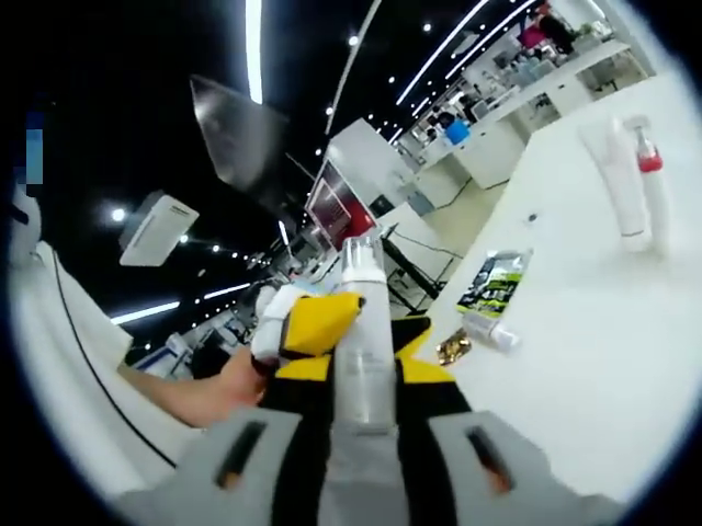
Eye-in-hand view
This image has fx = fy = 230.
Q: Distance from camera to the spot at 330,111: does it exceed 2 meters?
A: yes
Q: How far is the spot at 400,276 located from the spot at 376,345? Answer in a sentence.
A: The spot at 400,276 and the spot at 376,345 are 2.23 meters apart.
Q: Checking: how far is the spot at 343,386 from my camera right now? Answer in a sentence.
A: The spot at 343,386 appears at a camera distance of 0.09 meters.
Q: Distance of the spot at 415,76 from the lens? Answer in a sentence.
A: The spot at 415,76 sits 4.15 meters from the camera.
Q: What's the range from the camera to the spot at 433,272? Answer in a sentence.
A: The depth of the spot at 433,272 is 2.24 meters.
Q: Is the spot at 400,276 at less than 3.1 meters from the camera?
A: yes
